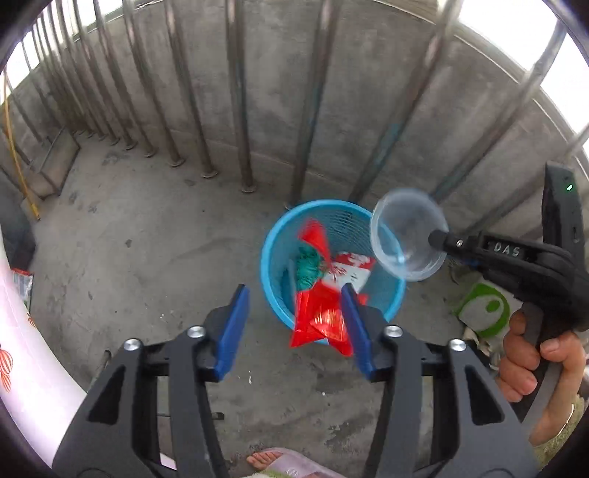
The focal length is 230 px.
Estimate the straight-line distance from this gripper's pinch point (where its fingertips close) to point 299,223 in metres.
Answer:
0.30

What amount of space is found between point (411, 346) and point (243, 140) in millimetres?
534

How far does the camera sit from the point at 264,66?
0.40 meters

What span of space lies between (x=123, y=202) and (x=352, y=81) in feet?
2.56

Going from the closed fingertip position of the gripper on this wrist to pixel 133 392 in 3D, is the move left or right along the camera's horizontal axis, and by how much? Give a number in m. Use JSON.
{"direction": "left", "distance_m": 0.047}

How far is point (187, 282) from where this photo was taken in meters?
0.54

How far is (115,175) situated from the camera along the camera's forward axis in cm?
65.3

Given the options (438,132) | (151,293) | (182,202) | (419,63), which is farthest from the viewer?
(182,202)

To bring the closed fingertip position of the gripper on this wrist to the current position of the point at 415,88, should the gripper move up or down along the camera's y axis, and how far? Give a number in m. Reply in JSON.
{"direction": "up", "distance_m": 0.252}

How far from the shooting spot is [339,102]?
0.45m

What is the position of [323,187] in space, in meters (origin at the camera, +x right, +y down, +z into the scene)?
(0.089, -0.150, 0.696)

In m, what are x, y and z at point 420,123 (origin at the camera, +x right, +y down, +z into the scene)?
(0.283, -0.253, 0.408)

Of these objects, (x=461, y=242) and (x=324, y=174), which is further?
(x=324, y=174)

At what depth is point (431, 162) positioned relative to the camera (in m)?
0.48

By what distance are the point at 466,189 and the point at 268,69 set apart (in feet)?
1.95

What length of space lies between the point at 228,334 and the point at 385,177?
62.4cm

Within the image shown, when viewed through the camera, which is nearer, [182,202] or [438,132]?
[438,132]

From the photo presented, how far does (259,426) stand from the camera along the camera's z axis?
0.41 meters

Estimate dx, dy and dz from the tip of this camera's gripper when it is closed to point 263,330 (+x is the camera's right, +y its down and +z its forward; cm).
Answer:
(-7.9, 19.9, 38.6)

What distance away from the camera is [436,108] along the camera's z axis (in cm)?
35.4

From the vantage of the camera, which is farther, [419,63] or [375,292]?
[375,292]

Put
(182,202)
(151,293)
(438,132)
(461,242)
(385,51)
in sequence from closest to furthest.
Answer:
(461,242) < (385,51) < (438,132) < (151,293) < (182,202)

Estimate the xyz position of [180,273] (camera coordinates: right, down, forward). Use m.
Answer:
(-0.309, 0.104, 0.548)

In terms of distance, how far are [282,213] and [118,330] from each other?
24.12 inches

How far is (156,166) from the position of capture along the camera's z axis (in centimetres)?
68.0

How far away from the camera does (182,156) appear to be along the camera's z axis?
2.277 ft

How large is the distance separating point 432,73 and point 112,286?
2.912 feet
